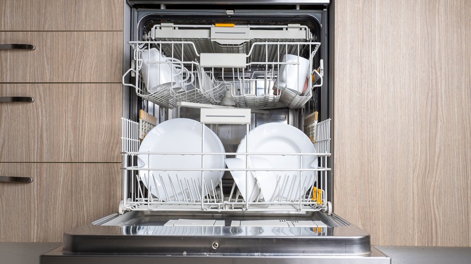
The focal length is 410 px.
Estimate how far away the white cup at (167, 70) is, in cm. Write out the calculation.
Edge pixels: (141, 75), (192, 75)
Physical size ≈ 14.1 cm
Size in pixels = 192 - 141 = 51 px
Distance = focal length · physical size / size in pixels = 410 · 14.1 / 51 = 113.4 cm
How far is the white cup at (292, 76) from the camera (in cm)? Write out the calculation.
Edge pixels: (299, 55), (289, 90)
Physical size ≈ 9.7 cm
Size in pixels = √((299 - 289)² + (90 - 55)²) = 36 px
Distance = focal length · physical size / size in pixels = 410 · 9.7 / 36 = 110.5 cm
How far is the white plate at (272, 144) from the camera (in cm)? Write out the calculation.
Edge pixels: (236, 151), (315, 151)
Physical size ≈ 23.8 cm
Size in pixels = 315 - 236 = 79 px
Distance = focal length · physical size / size in pixels = 410 · 23.8 / 79 = 123.5 cm
